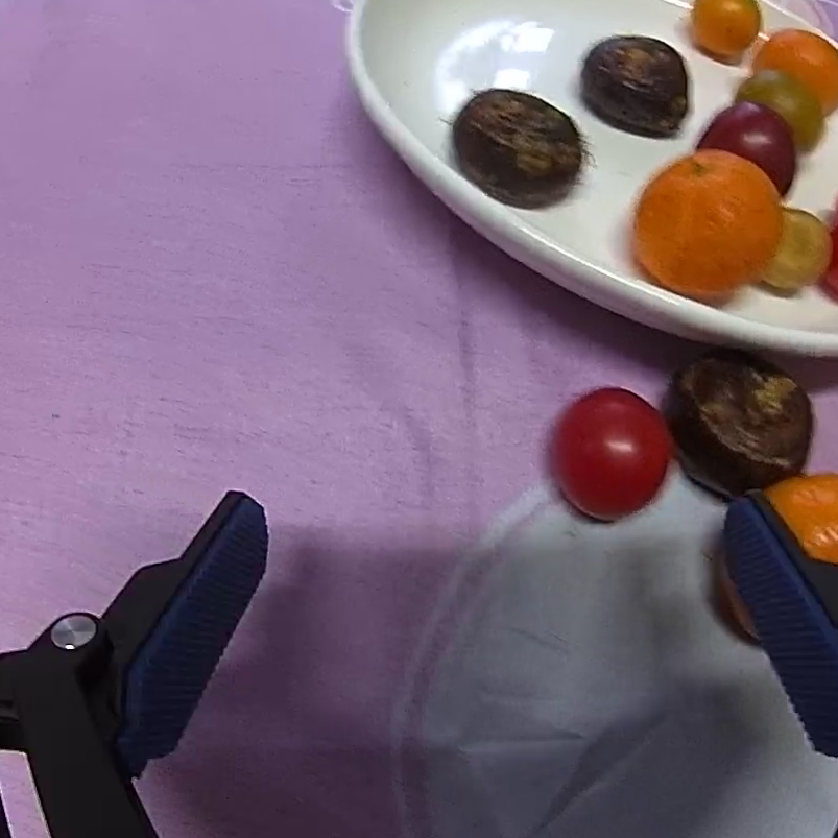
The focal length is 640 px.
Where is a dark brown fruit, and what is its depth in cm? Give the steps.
Position in the image: (517, 145)
Endpoints: (456, 118), (577, 178)
Size in pixels = sqrt((577 - 456)^2 + (178 - 118)^2) = 135 px
True size: about 4.0 cm
Depth = focal length * true size / size in pixels = 640 * 4.0 / 135 = 19.0 cm
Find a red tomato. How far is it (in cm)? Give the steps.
Position in the image: (609, 447)
Endpoints: (582, 397), (639, 510)
Size in pixels = sqrt((639 - 582)^2 + (510 - 397)^2) = 127 px
True size: about 2.9 cm
Depth = focal length * true size / size in pixels = 640 * 2.9 / 127 = 14.6 cm
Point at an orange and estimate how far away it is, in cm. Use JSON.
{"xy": [709, 216], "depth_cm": 16.1}
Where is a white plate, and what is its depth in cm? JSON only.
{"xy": [459, 18], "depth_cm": 25.3}
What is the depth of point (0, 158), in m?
0.184
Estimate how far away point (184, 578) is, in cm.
8.3
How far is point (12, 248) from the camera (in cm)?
16.4
